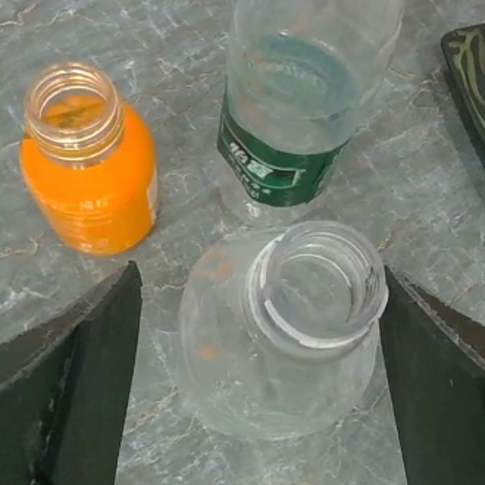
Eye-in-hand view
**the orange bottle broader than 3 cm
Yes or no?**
Yes.

